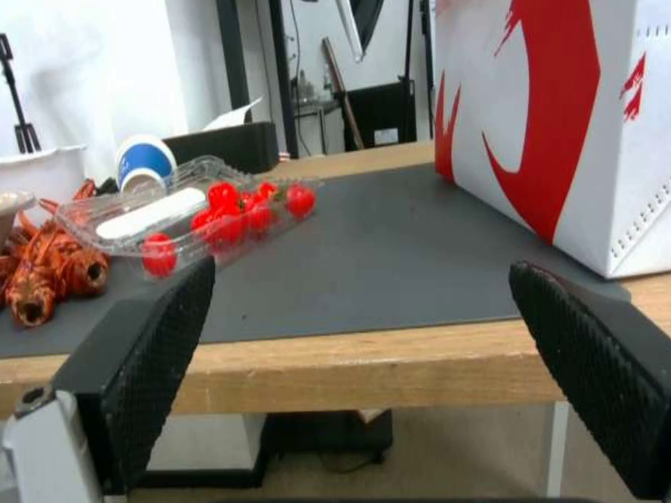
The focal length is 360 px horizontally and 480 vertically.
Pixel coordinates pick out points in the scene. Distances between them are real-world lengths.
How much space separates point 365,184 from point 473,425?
90.2 cm

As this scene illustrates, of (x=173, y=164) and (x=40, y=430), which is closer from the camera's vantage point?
(x=40, y=430)

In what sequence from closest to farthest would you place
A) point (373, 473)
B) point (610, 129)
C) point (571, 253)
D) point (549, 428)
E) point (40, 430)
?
1. point (40, 430)
2. point (610, 129)
3. point (571, 253)
4. point (549, 428)
5. point (373, 473)

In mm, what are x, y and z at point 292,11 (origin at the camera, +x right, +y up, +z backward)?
(-298, 1260, -2498)

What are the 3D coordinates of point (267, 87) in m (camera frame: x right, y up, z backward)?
(-0.230, 0.417, -1.214)

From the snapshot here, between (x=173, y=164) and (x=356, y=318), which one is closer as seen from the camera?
(x=356, y=318)

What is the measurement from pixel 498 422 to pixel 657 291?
1.10 m

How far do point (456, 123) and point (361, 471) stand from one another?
92.1 cm

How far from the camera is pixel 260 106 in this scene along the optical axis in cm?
87.8

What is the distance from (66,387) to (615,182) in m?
0.24

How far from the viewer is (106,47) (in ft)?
2.69

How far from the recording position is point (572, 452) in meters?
1.02

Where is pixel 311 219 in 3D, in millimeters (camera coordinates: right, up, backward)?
(-26, 27, -408)

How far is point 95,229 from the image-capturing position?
1.228 feet

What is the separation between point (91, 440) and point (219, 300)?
20.2cm

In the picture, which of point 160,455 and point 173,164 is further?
point 160,455

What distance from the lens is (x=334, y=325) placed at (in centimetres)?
21.8

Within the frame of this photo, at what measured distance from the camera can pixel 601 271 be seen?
0.21 m

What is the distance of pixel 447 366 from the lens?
17.9cm

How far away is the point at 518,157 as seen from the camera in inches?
10.51

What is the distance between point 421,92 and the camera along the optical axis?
2618 millimetres

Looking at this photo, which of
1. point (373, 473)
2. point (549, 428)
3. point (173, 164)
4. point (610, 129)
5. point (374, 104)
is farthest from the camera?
point (374, 104)

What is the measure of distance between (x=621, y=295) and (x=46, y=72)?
1.13 metres
